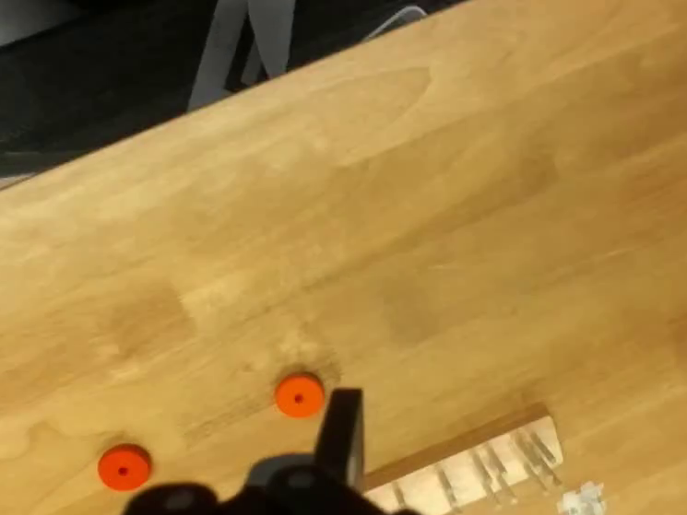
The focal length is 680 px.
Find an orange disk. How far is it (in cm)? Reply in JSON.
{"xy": [124, 463], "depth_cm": 50.9}
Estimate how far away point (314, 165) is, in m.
0.476
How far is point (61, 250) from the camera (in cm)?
45.6
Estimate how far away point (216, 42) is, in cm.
109.1
